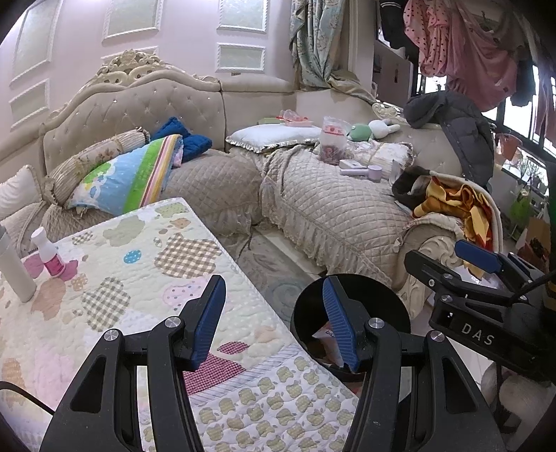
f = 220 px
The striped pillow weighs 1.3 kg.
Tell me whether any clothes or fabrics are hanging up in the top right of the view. Yes, fabrics are hanging in the top right.
camera distance: point x=298, y=378 less than point x=138, y=264? Reply YES or NO. YES
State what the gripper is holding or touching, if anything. The gripper doesn't appear to be holding anything.
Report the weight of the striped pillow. 1.3 kg
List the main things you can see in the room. Tufted upholstered seating, pillows, a patterned white surface, a round black container, hanging fabrics, plants and black gripper parts.
The round black waste bin at x=387, y=299 or point x=204, y=171: which one is nearer the camera? Tell me briefly. Should be the round black waste bin at x=387, y=299.
